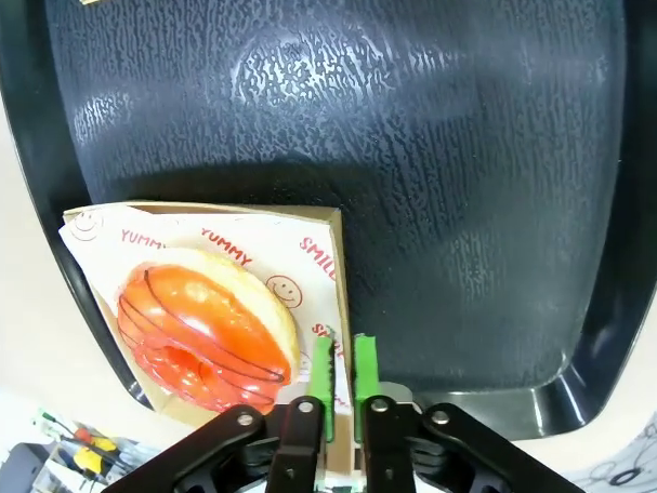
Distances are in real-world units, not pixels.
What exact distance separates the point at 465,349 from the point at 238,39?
6.85 inches

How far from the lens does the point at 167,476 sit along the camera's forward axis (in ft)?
0.237

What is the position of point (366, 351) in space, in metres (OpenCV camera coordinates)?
(0.013, 0.036, 0.128)

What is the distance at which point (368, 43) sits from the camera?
123 mm

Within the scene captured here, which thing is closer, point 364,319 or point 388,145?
point 388,145

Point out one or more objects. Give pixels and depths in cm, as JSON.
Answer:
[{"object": "black tray", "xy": [421, 149], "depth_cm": 13.9}, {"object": "red donut", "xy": [198, 332], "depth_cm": 13.9}]

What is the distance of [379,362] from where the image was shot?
19.8 centimetres

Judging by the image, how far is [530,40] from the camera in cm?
11.1

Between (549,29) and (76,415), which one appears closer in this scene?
(549,29)

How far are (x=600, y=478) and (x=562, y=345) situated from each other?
2652 mm

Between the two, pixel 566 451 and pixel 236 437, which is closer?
pixel 236 437

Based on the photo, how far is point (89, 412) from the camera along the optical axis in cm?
32.2

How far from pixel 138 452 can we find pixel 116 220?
2.446 feet

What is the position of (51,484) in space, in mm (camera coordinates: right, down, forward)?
(-2510, 2118, 2384)

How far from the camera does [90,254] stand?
15.5cm

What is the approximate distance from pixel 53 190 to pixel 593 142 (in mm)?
246

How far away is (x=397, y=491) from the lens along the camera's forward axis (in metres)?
0.068

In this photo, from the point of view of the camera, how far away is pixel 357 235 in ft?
0.531
